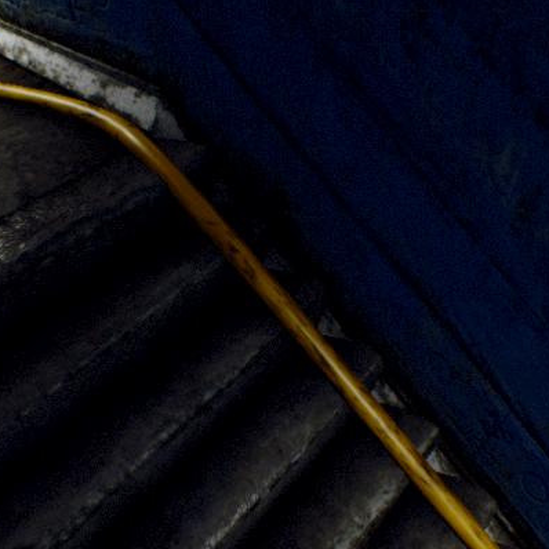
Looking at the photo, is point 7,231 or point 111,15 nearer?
point 7,231

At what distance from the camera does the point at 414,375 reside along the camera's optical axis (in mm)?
1529

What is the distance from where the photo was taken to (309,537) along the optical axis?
1.38 m

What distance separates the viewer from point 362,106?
1.04 meters

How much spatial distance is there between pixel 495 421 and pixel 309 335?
1.90 ft

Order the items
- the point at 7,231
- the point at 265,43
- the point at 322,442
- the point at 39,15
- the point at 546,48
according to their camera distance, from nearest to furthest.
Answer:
the point at 546,48, the point at 265,43, the point at 7,231, the point at 322,442, the point at 39,15

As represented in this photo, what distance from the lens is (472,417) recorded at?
145 centimetres

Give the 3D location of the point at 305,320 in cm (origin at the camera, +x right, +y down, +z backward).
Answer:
(9, 15, -144)

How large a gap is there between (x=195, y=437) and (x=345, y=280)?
0.68m

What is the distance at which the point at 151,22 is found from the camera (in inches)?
53.8

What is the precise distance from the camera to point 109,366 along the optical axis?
4.10 feet

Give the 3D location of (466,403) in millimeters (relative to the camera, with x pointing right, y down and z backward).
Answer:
(571, 388, -1429)

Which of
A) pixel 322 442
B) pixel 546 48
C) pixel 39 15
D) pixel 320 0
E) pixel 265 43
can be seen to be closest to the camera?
pixel 546 48

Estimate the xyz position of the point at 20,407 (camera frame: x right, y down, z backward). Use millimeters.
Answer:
(-669, 348, -1094)

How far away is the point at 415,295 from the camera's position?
1296 mm

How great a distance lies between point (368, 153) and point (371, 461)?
101 centimetres

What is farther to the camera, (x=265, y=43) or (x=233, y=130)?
(x=233, y=130)

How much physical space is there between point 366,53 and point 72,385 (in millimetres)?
1102

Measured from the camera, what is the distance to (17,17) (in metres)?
2.04

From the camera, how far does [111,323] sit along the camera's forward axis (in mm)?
1254

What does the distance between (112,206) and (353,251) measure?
0.76 metres

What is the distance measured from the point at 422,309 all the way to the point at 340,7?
31.8 inches

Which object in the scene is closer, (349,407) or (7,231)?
(7,231)
